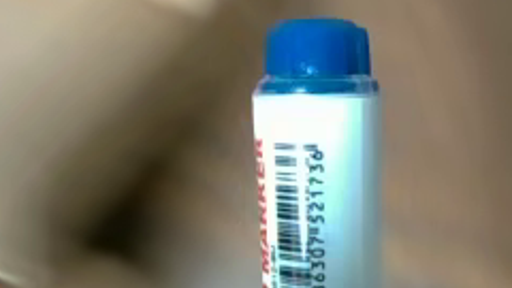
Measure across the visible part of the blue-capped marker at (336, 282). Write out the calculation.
True size ≈ 1.3 cm
Edge pixels: (262, 283), (378, 282)
Size in the image = √((378 − 262)² + (283 − 282)²) = 116 px
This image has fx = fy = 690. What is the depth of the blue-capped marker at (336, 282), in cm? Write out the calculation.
Distance from the camera = focal length × true size ÷ size in the image = 690 × 1.3 ÷ 116 = 7.7 cm
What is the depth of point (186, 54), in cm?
25.9
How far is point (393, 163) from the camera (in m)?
0.25
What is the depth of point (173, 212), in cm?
25.4
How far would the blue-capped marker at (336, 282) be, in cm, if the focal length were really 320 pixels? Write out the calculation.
Distance from the camera = focal length × true size ÷ size in the image = 320 × 1.3 ÷ 116 = 3.6 cm
